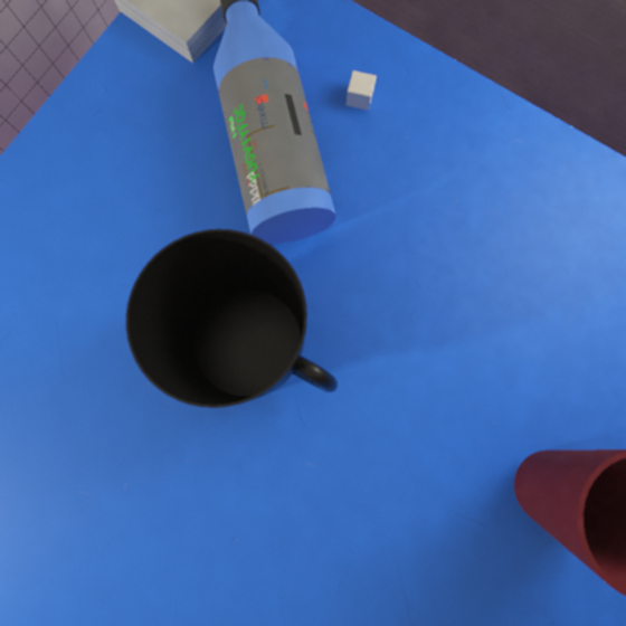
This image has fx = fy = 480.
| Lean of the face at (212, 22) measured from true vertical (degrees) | 1 |
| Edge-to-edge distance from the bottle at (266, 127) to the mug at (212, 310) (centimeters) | 3.2 |
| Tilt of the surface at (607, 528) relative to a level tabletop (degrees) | 84 |
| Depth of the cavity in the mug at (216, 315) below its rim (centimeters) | 12.1 |
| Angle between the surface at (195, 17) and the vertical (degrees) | 90 |
